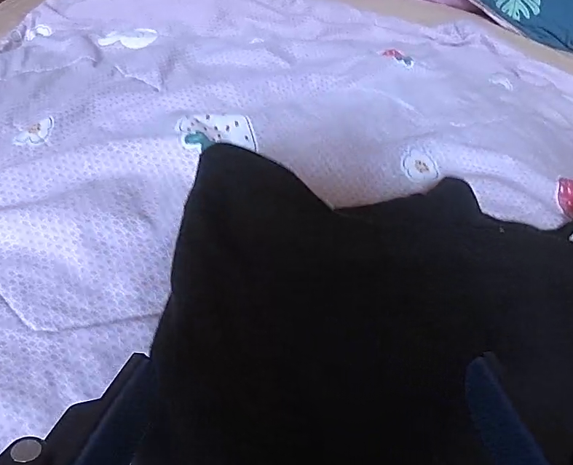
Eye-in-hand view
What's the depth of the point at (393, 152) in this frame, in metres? 0.329 metres
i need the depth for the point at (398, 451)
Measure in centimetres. 14.8 centimetres
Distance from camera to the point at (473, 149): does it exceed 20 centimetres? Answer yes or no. yes
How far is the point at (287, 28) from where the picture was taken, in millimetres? 486 millimetres
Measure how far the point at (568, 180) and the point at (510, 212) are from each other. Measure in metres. 0.102 metres
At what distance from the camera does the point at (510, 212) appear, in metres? 0.302 metres
